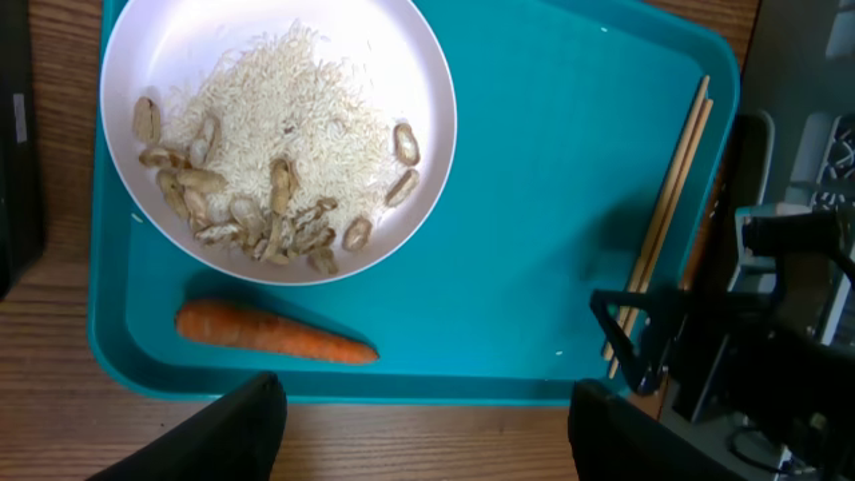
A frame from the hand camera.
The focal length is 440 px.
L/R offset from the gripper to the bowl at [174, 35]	left by 13.1 cm
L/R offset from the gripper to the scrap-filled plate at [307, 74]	left by 6.8 cm
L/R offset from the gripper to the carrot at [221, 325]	left by 11.9 cm
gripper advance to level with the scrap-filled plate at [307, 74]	19.0 cm
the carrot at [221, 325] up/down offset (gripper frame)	down by 8.0 cm
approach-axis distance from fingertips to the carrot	13.1 cm
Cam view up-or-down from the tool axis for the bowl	up
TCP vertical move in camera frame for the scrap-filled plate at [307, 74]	up
